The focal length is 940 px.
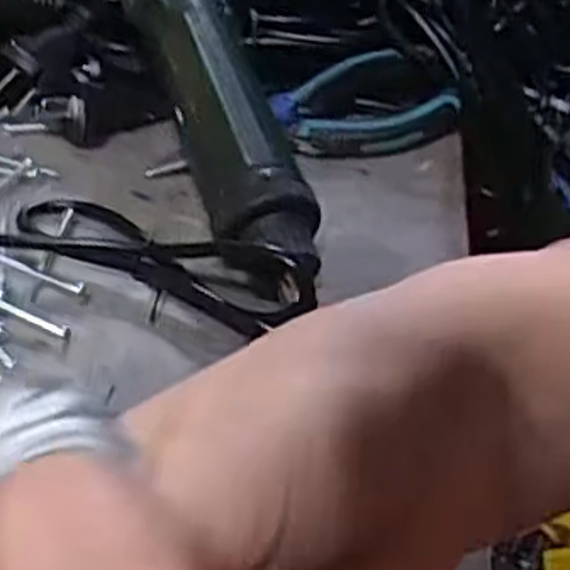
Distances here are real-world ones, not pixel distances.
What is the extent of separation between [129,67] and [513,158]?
210 mm

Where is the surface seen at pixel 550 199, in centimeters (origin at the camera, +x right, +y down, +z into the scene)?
(15.1, -4.9, 55.0)

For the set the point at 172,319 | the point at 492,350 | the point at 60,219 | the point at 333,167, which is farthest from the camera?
the point at 333,167

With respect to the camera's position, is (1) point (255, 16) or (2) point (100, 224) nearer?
(2) point (100, 224)

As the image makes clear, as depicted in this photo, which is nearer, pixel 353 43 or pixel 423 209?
pixel 423 209

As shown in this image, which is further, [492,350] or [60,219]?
[60,219]

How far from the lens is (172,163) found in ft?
1.454

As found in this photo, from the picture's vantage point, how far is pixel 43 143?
0.451m

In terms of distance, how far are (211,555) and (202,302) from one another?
0.741 feet

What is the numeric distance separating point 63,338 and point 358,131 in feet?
0.641

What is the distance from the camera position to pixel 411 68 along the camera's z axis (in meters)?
0.490

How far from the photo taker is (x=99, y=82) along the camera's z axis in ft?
1.526

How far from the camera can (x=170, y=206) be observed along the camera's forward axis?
42.6 centimetres

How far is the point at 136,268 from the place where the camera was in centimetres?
36.5

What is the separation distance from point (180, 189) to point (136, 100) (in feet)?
0.219

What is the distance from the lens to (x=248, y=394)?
152mm

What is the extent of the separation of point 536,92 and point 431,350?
0.398m

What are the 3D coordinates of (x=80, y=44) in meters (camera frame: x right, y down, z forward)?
(-0.100, -0.118, 0.461)

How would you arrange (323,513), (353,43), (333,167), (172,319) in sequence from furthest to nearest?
(353,43)
(333,167)
(172,319)
(323,513)

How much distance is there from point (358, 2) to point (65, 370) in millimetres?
287

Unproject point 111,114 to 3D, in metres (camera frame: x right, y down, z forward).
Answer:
(-0.088, -0.086, 0.473)

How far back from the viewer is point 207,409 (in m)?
0.153

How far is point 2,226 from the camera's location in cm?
39.0
